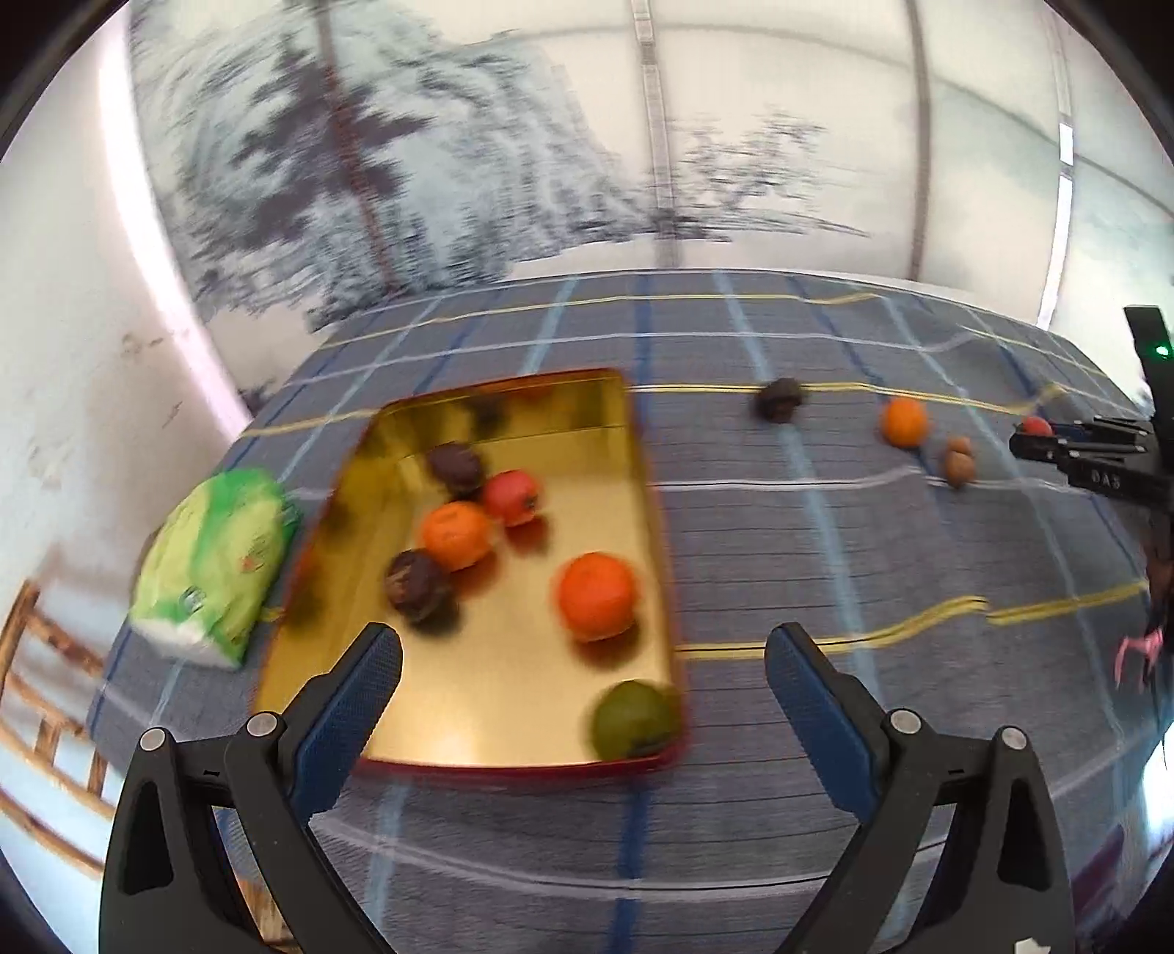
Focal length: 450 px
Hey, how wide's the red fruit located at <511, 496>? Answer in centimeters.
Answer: Around 3.4 centimeters
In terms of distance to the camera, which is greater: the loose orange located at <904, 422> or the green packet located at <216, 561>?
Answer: The loose orange
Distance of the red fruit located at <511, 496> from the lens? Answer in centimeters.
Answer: Around 24.1 centimeters
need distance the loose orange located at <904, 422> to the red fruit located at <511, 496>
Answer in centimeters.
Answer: Around 26.3 centimeters
